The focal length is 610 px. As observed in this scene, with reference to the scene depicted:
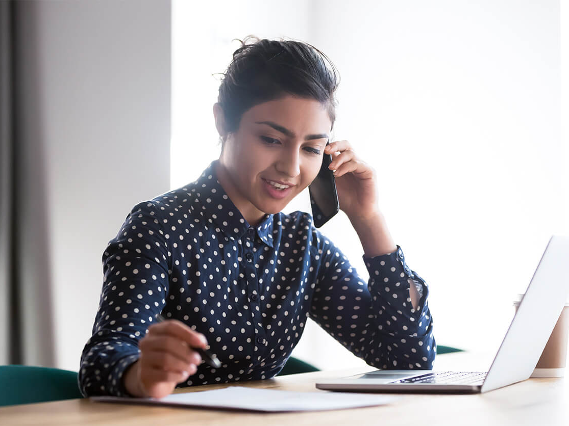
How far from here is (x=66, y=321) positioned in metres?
2.68

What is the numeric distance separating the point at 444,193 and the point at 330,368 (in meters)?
1.11

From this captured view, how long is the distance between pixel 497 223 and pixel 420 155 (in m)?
0.49

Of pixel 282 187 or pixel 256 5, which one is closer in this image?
pixel 282 187

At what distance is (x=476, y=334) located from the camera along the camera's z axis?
8.59ft

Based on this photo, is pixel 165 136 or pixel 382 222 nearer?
pixel 382 222

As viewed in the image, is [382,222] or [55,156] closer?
[382,222]

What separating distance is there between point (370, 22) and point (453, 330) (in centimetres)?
153

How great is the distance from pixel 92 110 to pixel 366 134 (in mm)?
1298

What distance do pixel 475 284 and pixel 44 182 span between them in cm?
196

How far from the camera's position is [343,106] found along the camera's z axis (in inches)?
123

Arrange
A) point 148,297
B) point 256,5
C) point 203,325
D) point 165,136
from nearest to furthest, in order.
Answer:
point 148,297 < point 203,325 < point 165,136 < point 256,5

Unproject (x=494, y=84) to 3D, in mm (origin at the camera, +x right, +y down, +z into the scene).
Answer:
(881, -539, 2581)

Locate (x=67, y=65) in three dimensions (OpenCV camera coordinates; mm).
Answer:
(-967, -655, 2721)

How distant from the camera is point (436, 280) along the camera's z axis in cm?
276

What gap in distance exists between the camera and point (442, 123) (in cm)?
275

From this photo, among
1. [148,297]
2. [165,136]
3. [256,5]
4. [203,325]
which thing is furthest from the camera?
[256,5]

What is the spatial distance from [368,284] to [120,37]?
5.59 feet

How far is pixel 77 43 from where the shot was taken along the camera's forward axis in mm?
2690

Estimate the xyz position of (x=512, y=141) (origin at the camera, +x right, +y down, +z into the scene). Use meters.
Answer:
(0.93, -0.29, 2.51)

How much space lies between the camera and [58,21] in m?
2.74

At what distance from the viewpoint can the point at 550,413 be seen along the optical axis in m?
0.79

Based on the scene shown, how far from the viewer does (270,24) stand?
120 inches
